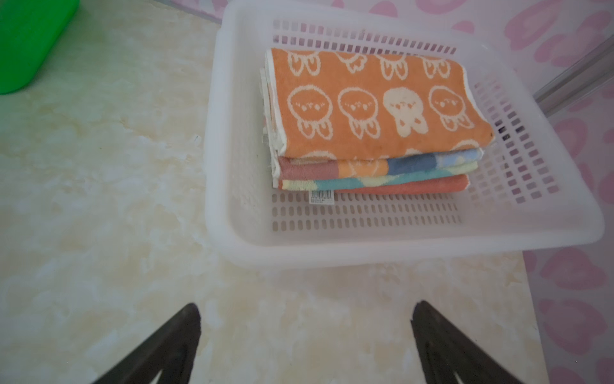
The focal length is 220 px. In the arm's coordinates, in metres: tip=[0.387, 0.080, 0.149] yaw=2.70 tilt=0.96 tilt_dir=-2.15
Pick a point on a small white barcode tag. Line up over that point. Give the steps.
Small white barcode tag: at (318, 196)
Where the gripper would land: (277, 312)
Gap right in the picture ≈ 0.040 m
Gap up in the picture ≈ 0.111 m
Picture right, in the arm's axes = (cos(yaw), sin(yaw)) = (cos(2.70), sin(2.70)) = (-0.904, 0.427)
Picture up, in the arm's axes = (-sin(yaw), cos(yaw)) = (-0.427, -0.904)
Move = gap right × picture right + gap up × picture up = 0.040 × (-0.904, 0.427) + 0.111 × (-0.427, -0.904) = (-0.084, -0.083) m
Goal = tip + move = (0.387, 0.080) + (-0.084, -0.083) = (0.303, -0.003) m
Length of the move = √((-0.084)² + (-0.083)²) = 0.118 m
Lined up before the move (within 0.02 m)? 0.118 ≥ 0.02, so no
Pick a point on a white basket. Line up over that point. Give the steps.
White basket: at (527, 204)
Where the gripper would land: (277, 312)
Gap right in the picture ≈ 0.268 m
Gap up in the picture ≈ 0.097 m
Picture right, in the arm's axes = (cos(yaw), sin(yaw)) = (cos(2.70), sin(2.70)) = (-0.904, 0.427)
Picture up, in the arm's axes = (-sin(yaw), cos(yaw)) = (-0.427, -0.904)
Move = gap right × picture right + gap up × picture up = 0.268 × (-0.904, 0.427) + 0.097 × (-0.427, -0.904) = (-0.284, 0.027) m
Goal = tip + move = (0.387, 0.080) + (-0.284, 0.027) = (0.103, 0.107) m
Length of the move = √((-0.284)² + 0.027²) = 0.285 m
Lined up before the move (within 0.02 m)? 0.285 ≥ 0.02, so no
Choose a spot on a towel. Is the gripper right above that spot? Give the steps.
Towel: at (357, 106)
Where the gripper would land: (277, 312)
Gap right in the picture ≈ 0.077 m
Gap up in the picture ≈ 0.199 m
Picture right, in the arm's axes = (cos(yaw), sin(yaw)) = (cos(2.70), sin(2.70)) = (-0.904, 0.427)
Picture up, in the arm's axes = (-sin(yaw), cos(yaw)) = (-0.427, -0.904)
Move = gap right × picture right + gap up × picture up = 0.077 × (-0.904, 0.427) + 0.199 × (-0.427, -0.904) = (-0.155, -0.147) m
Goal = tip + move = (0.387, 0.080) + (-0.155, -0.147) = (0.232, -0.067) m
Length of the move = √((-0.155)² + (-0.147)²) = 0.214 m
Lined up (within 0.02 m)? 0.214 ≥ 0.02, so no
